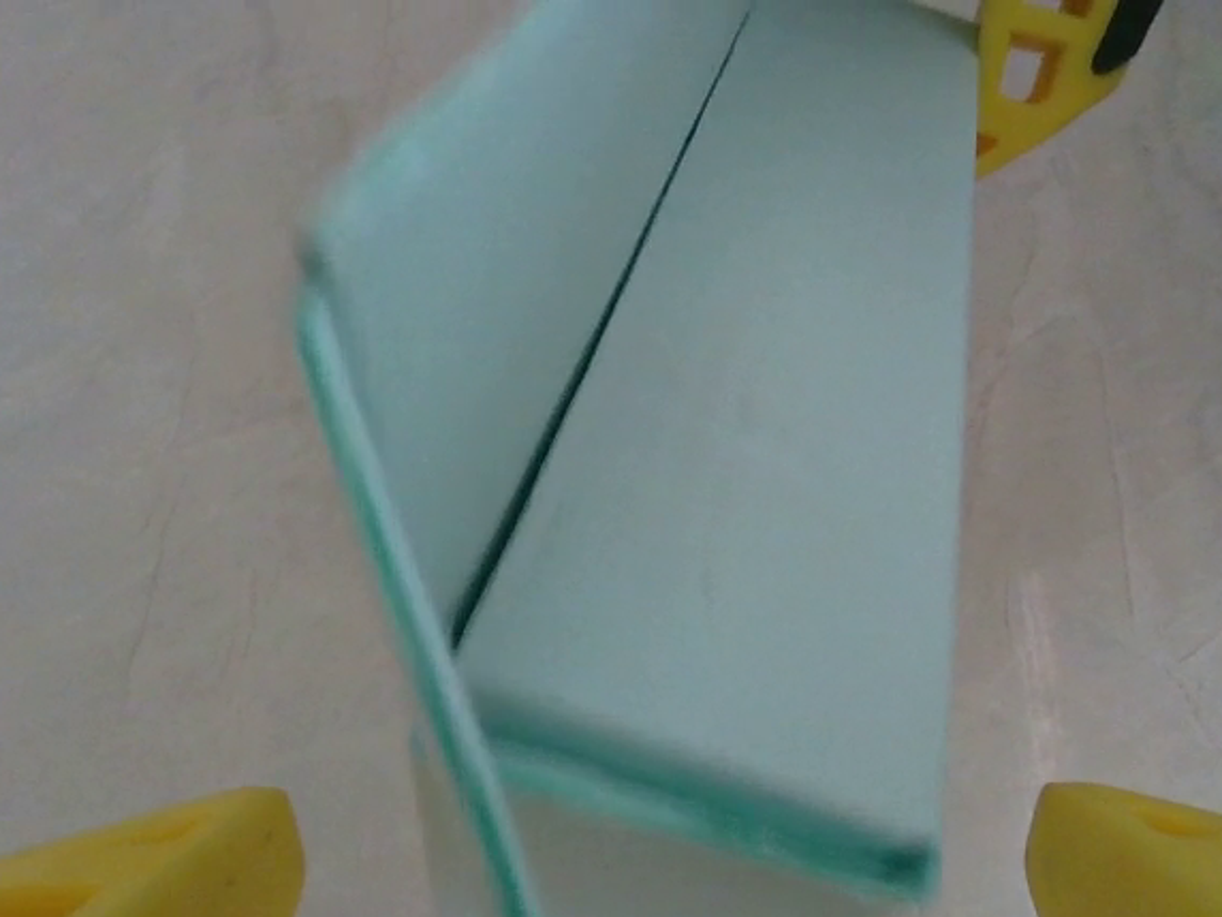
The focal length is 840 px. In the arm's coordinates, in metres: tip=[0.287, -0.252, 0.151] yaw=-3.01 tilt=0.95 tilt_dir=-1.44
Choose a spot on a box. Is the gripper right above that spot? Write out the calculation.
Box: pixel (710, 533)
Going straight down, the gripper lands at: (663, 833)
Offset right in the picture ≈ 0.004 m
Offset up in the picture ≈ 0.020 m
Picture right, in the arm's axes = (cos(yaw), sin(yaw)) = (cos(-3.01), sin(-3.01)) = (-0.991, -0.131)
Picture up, in the arm's axes = (-sin(yaw), cos(yaw)) = (0.131, -0.991)
Move = offset right * picture right + offset up * picture up = 0.004 * (-0.991, -0.131) + 0.020 * (0.131, -0.991) = (-0.001, -0.020) m
Goal = tip + move = (0.287, -0.252) + (-0.001, -0.020) = (0.286, -0.272) m
Distance to move = sqrt((-0.001)^2 + (-0.020)^2) = 0.02002 m
Lined up (within 0.02 m)? 0.02002 >= 0.02, so no
